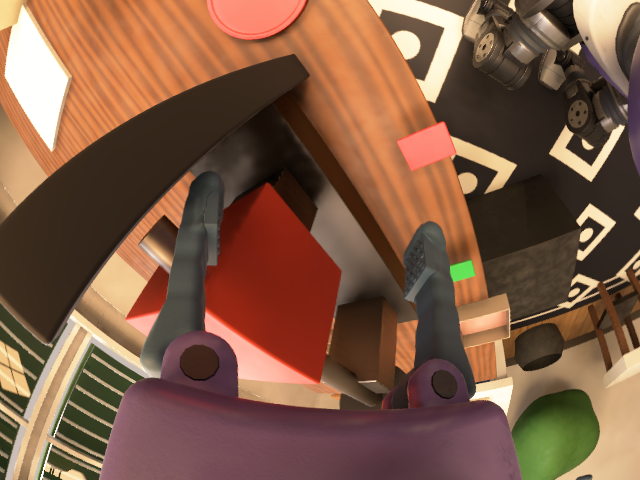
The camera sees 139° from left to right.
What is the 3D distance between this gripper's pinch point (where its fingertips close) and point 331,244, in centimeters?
18.6

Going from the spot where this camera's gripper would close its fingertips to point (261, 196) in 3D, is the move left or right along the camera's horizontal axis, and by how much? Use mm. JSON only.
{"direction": "left", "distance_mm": 38}

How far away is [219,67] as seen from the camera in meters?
0.23

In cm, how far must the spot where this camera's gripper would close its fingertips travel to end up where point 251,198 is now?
5.9

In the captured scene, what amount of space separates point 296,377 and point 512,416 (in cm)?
286.5

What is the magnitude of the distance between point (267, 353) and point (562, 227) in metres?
1.02

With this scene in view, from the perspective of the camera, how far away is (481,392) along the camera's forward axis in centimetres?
81.6

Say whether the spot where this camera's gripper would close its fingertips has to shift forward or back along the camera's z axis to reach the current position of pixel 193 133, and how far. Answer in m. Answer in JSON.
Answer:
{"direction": "back", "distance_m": 0.043}

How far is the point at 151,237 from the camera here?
0.488 feet

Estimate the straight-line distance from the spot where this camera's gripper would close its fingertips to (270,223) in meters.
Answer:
0.04

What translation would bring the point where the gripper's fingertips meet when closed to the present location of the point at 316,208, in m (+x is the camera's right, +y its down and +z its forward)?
(-0.005, -0.022, 0.146)

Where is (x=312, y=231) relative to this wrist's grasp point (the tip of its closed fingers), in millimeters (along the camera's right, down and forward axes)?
(-10, 1, 176)

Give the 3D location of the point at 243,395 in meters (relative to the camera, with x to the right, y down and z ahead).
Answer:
(-0.788, 1.601, 2.313)

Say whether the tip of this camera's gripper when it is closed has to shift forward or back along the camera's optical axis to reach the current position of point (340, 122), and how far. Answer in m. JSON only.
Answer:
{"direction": "forward", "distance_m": 0.127}

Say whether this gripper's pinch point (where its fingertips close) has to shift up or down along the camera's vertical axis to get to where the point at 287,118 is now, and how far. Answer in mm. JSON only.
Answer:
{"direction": "up", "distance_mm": 101}

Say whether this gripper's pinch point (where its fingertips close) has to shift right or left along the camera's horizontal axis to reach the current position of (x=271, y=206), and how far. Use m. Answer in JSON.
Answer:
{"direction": "left", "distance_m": 0.033}

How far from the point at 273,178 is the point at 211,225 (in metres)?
0.17

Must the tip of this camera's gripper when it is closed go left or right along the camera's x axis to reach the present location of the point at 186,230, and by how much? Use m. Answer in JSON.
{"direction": "left", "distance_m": 0.049}

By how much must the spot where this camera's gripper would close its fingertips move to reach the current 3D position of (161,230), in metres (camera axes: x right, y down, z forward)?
(-0.106, 0.005, 0.018)

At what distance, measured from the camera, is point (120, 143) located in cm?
6.4
